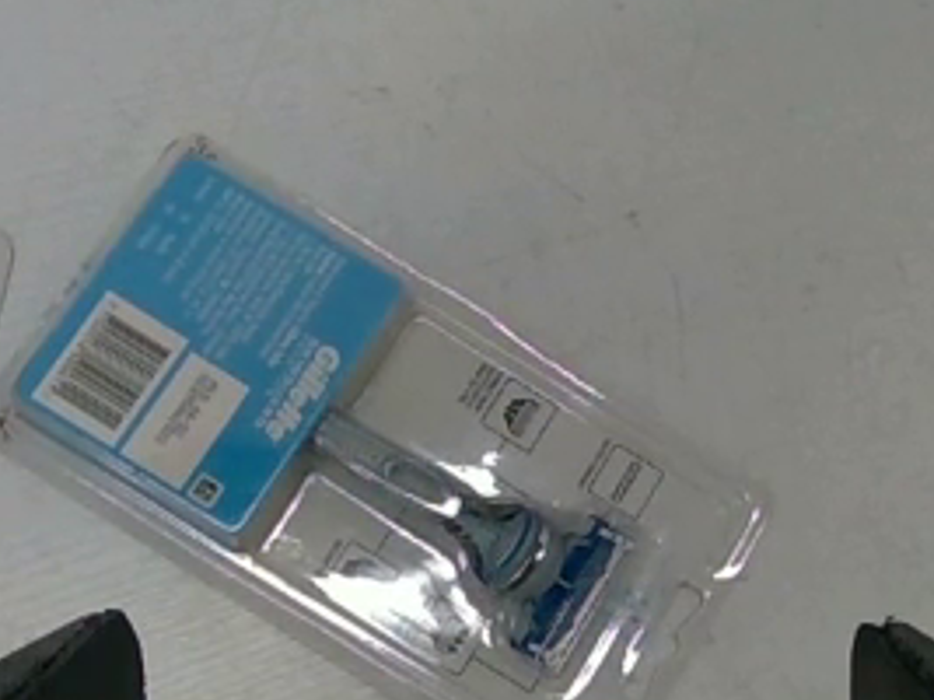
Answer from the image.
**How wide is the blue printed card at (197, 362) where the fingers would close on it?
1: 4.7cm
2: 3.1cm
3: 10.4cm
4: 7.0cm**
4

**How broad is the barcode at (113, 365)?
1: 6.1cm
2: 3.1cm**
2

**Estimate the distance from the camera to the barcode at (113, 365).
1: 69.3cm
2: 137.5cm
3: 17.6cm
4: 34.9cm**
4

